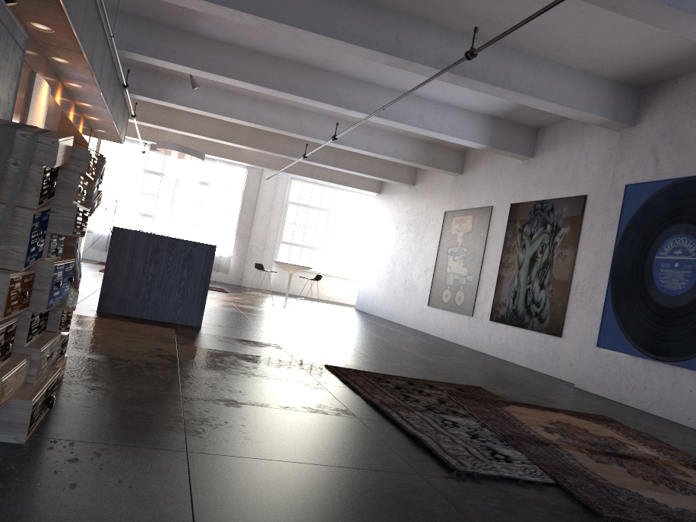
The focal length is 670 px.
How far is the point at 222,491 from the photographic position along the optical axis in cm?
252

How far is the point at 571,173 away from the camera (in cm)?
1023

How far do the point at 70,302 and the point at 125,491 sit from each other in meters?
1.84

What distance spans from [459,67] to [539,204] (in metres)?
3.77

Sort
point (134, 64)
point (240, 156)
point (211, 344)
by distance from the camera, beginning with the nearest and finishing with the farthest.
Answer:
point (211, 344) < point (134, 64) < point (240, 156)

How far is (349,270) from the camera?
22779 mm

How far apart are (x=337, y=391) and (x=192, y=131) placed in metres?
11.8

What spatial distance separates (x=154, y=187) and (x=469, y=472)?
752 inches

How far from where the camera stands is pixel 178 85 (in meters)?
12.8

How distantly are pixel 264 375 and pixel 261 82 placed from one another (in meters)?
6.16

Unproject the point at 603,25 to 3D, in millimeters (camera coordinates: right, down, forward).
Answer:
(2684, -2474, 7013)

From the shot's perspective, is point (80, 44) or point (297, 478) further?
point (80, 44)

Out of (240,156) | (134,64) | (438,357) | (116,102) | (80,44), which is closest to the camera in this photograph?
(80,44)

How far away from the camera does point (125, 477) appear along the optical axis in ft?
8.19

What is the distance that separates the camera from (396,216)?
18.0m

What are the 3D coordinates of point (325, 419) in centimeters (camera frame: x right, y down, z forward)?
(-13, 96, 408)

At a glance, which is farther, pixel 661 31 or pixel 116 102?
pixel 116 102

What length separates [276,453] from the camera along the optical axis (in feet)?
10.4

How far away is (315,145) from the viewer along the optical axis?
16.4 meters

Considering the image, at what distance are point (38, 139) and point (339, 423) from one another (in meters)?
2.28

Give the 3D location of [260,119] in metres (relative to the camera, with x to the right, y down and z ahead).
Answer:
(-1.70, -2.74, 13.16)

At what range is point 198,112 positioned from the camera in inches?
516
